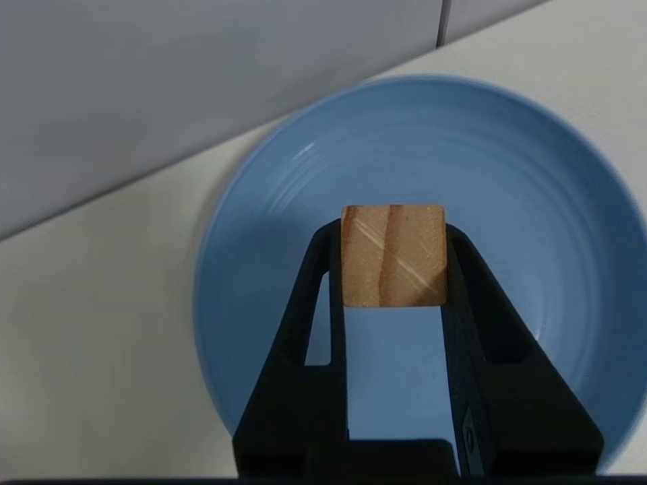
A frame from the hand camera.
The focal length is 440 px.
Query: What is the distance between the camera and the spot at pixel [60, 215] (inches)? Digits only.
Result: 10.0
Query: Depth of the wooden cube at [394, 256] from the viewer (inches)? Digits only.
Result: 4.3
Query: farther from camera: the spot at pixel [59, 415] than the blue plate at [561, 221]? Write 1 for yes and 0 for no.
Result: 1
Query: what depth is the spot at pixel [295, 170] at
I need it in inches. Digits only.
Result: 8.8
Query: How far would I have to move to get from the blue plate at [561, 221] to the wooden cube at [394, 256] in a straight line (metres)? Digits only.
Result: 0.128
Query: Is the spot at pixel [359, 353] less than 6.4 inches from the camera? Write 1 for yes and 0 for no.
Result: 0
